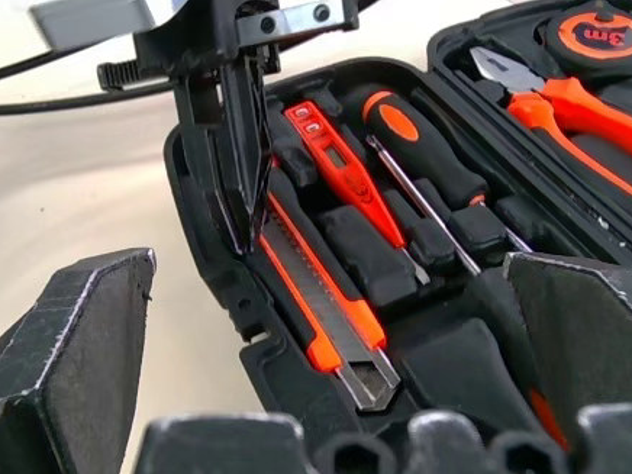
The tester pen at (337, 170) appears at a camera distance of 266 millimetres.
Judging by eye, the spot at pixel (280, 151) is 277 millimetres from the camera.
The distance between the lens and the screwdriver at (415, 145) is 268 millimetres.
The estimated depth of the spot at pixel (432, 70) from the camera is 310 millimetres.
Depth comparison of the utility knife at (328, 294) and the spot at pixel (168, 6): the farther is the utility knife at (328, 294).
Measured point to point, the spot at pixel (421, 99) and the utility knife at (328, 294) are 130 millimetres apart.
The spot at pixel (421, 99) is at a depth of 295 millimetres.
